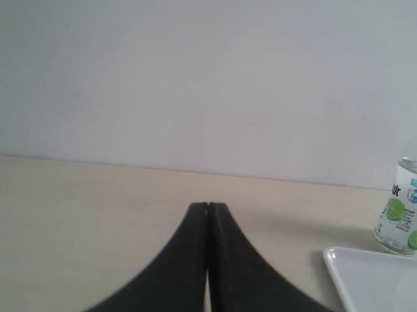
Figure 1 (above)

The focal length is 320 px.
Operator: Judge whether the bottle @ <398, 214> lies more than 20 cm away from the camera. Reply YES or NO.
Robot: YES
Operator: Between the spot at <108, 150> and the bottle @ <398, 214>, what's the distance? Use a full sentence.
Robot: The bottle @ <398, 214> lies at a distance from the spot at <108, 150> of about 55.1 cm.
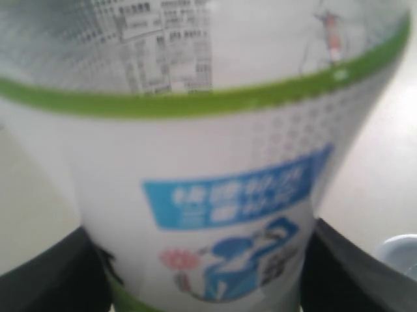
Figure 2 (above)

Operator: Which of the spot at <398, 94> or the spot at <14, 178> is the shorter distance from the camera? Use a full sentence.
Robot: Between the spot at <398, 94> and the spot at <14, 178>, the one closer to the camera is the spot at <14, 178>.
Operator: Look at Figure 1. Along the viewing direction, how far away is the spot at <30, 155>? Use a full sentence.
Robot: The depth of the spot at <30, 155> is 68.4 cm.
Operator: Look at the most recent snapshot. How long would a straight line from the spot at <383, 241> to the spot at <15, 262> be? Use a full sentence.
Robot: A string stretched from the spot at <383, 241> to the spot at <15, 262> would measure 19.8 cm.
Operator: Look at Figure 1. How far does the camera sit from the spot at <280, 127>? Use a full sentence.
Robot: The image puts the spot at <280, 127> at a depth of 68.6 cm.
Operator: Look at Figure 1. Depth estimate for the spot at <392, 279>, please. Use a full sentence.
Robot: The image puts the spot at <392, 279> at a depth of 46.7 cm.
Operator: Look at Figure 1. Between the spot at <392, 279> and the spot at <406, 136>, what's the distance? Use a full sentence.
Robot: A straight line from the spot at <392, 279> to the spot at <406, 136> would be 37.1 cm long.
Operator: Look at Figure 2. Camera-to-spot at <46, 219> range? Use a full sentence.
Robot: Judging by eye, the spot at <46, 219> is 19.7 cm from the camera.
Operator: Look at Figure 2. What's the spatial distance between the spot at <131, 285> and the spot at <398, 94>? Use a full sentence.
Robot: distance from the spot at <131, 285> to the spot at <398, 94> is roughly 29.0 cm
